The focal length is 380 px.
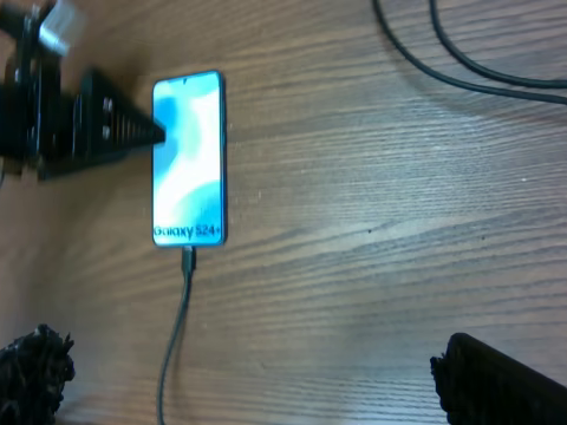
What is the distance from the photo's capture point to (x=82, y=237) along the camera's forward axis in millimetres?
388

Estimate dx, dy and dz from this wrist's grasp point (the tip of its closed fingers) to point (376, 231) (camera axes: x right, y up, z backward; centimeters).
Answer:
(7.8, 1.9, -20.8)

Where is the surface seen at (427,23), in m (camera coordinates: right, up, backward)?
(0.110, 0.146, -0.299)

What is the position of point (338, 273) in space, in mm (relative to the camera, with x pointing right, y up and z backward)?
(43, -48, -310)

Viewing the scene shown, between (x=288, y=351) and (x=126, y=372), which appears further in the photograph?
(x=126, y=372)

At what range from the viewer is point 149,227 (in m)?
0.36

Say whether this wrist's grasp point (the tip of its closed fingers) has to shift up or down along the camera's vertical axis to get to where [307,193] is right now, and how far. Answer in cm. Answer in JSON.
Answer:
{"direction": "up", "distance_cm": 5.1}

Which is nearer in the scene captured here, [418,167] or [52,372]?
[52,372]

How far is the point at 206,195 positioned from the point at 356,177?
0.13 metres

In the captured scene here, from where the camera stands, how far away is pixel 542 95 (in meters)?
0.26

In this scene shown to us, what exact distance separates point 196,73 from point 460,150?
0.24 metres

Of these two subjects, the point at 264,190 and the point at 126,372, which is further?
the point at 126,372

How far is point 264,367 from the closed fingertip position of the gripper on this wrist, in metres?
0.25

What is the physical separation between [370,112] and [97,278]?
1.001 ft

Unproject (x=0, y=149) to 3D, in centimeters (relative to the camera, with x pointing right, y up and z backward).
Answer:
(-19.5, 4.4, -25.1)

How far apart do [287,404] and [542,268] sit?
21.5cm

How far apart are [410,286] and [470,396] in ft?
0.70

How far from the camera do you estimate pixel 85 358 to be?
380mm

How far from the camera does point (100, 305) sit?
0.38 metres

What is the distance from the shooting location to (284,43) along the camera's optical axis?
1.090 ft

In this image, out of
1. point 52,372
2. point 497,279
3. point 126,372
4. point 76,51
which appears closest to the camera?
point 52,372

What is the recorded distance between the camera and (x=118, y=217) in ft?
1.23

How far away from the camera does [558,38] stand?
0.898 feet

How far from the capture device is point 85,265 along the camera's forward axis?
0.39 meters

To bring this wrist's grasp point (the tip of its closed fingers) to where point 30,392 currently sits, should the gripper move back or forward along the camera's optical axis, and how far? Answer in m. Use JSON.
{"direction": "back", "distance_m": 0.019}

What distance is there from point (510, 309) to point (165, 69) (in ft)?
1.17

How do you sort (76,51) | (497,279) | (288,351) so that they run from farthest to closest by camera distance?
(76,51) → (288,351) → (497,279)
